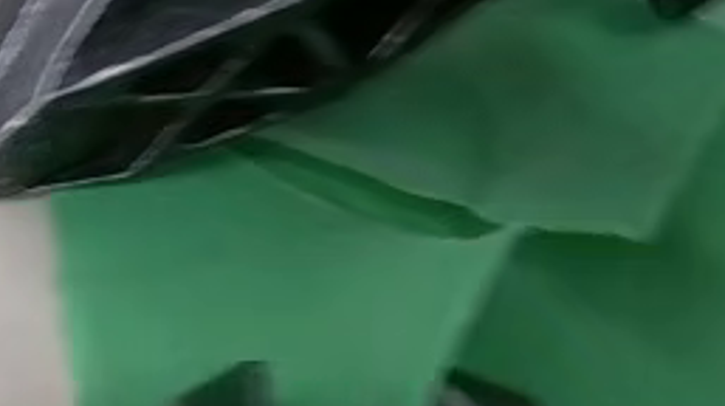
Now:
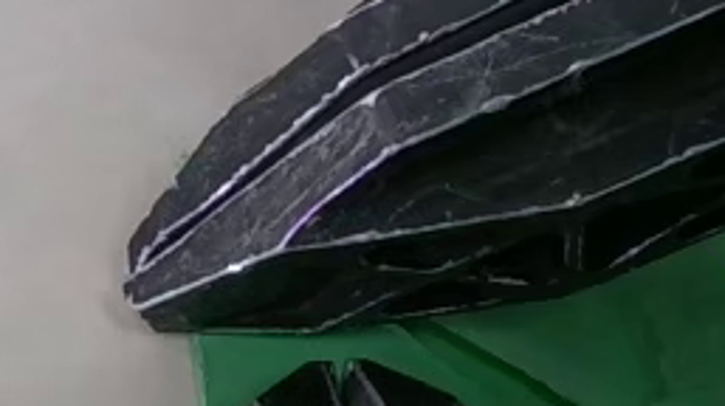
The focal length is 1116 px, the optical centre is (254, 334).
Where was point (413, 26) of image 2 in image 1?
moved
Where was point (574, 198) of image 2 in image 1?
moved
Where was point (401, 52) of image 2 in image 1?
moved
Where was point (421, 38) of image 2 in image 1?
moved
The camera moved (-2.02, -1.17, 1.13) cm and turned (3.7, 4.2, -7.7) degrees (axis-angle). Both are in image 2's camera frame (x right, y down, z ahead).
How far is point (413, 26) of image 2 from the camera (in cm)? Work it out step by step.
Same point in image 1: it moved, so can't triangulate
Depth by eye ≈ 9.8 cm
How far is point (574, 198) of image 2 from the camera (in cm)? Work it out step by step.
Same point in image 1: it moved, so can't triangulate
Depth by eye ≈ 8.8 cm
